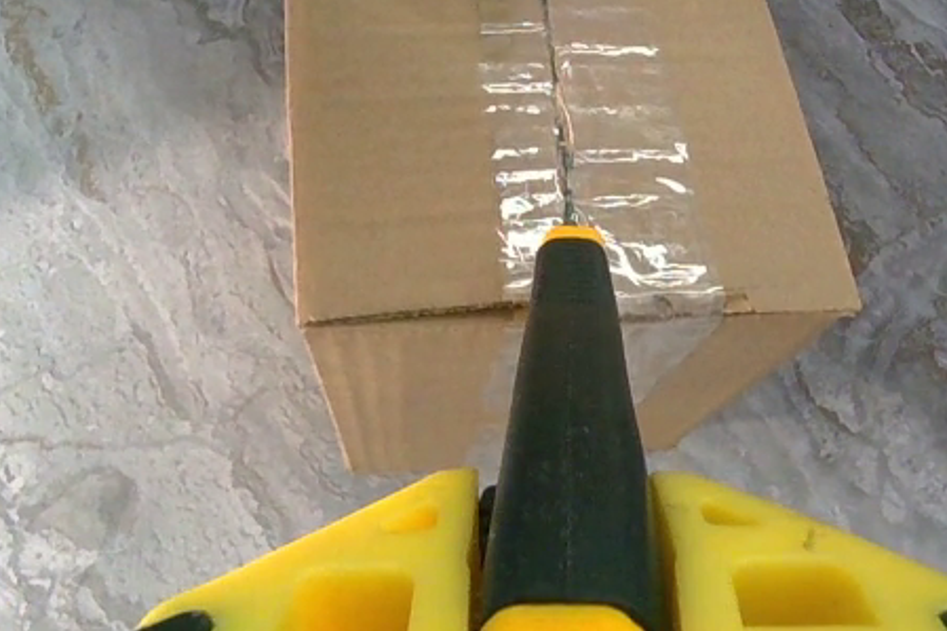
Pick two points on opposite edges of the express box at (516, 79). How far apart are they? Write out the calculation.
Real size ~ 12.6 cm
Edges: (287, 91), (786, 65)
Size in the image = sqrt((786 - 287)**2 + (91 - 65)**2) = 500 px
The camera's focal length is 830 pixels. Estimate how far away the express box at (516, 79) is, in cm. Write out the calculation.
Distance from the camera = focal length * real size / size in the image = 830 * 12.6 / 500 = 20.9 cm
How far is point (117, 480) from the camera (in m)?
0.31
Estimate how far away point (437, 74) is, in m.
0.19
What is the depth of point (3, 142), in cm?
35.6
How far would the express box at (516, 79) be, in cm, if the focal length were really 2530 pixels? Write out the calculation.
Distance from the camera = focal length * real size / size in the image = 2530 * 12.6 / 500 = 63.8 cm
